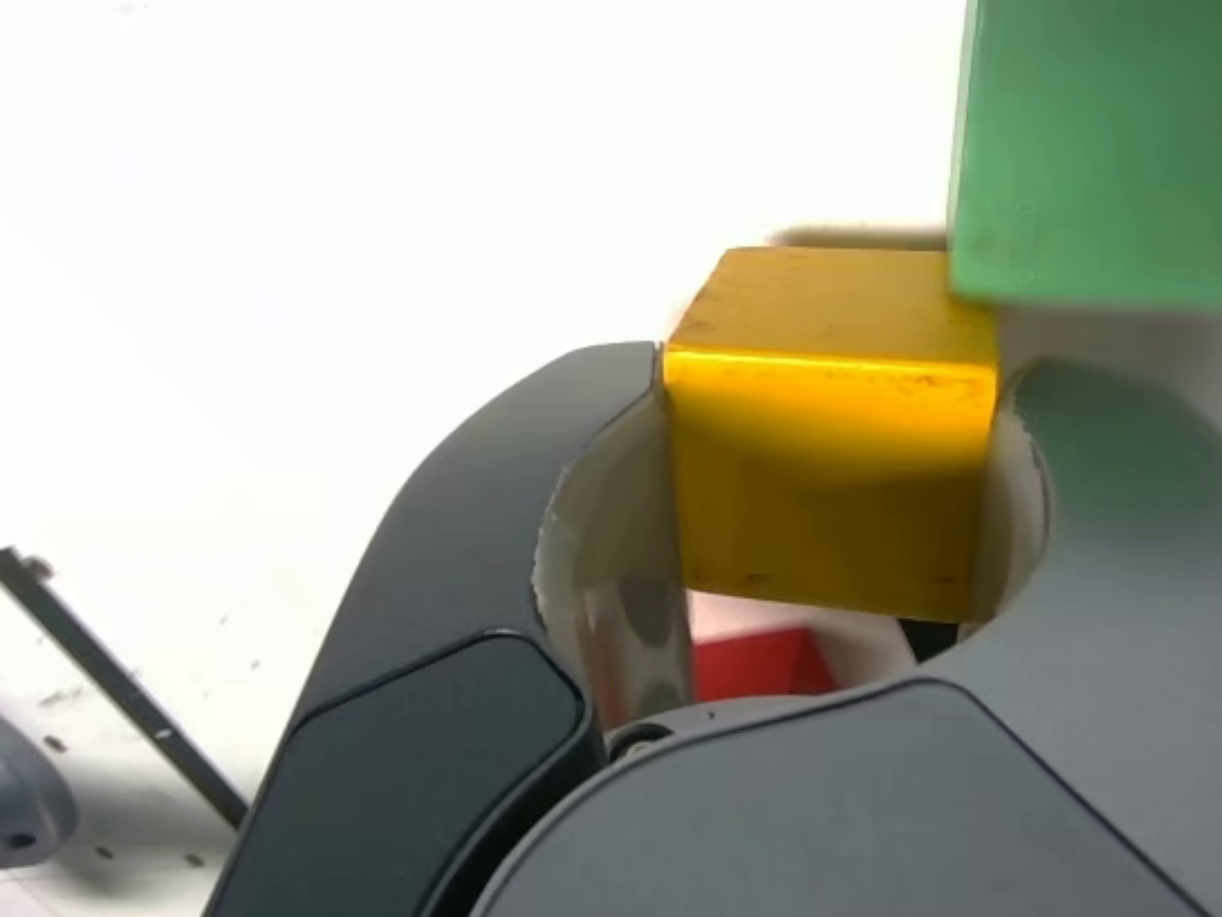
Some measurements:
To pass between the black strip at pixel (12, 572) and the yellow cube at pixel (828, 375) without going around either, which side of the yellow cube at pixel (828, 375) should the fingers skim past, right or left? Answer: Left
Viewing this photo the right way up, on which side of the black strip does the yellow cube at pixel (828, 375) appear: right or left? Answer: Right
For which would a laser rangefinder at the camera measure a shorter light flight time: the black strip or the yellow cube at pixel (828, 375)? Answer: The yellow cube
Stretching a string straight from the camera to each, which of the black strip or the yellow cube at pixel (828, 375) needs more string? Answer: The black strip
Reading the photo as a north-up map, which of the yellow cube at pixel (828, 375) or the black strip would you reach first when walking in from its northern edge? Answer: The yellow cube
